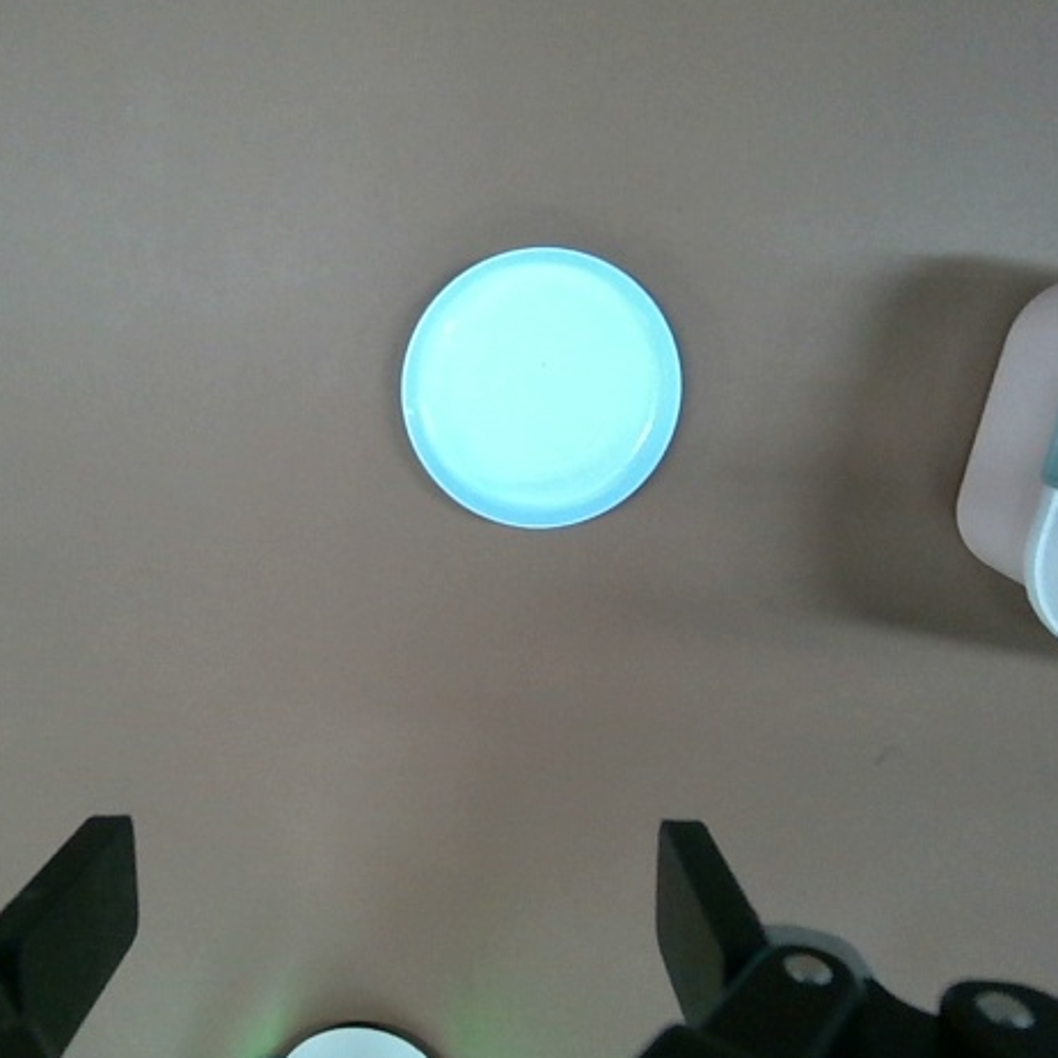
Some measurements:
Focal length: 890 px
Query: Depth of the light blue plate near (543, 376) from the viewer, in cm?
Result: 60.0 cm
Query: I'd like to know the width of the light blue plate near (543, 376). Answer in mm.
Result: 186 mm
